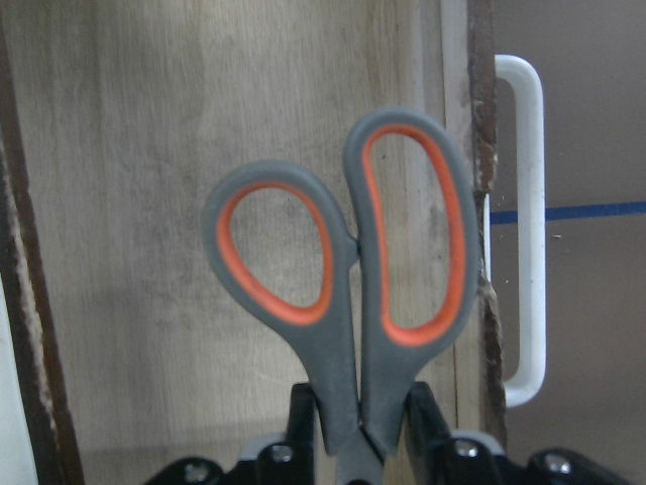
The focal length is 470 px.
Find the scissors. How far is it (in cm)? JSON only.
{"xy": [361, 426], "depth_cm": 14.7}
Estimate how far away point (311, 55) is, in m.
0.240
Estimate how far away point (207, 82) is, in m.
0.238
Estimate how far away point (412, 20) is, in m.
0.238
